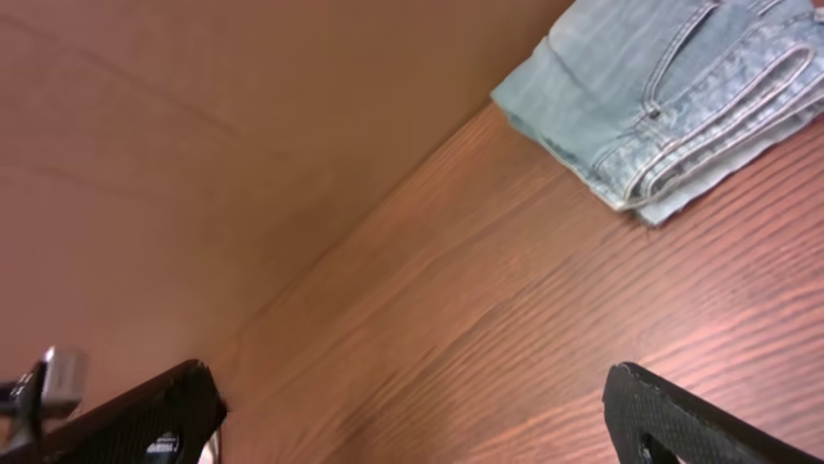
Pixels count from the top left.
Q: Along the approach axis only, how far from the fingertips to the shorts at (x=670, y=89)?
A: 31.8 cm
Q: I'd like to know the vertical offset, gripper frame, from my fingers' line to the shorts at (x=670, y=89).
A: up: 3.2 cm
Q: how far sideways is the shorts at (x=670, y=89) from the tool tip
A: right: 23.1 cm
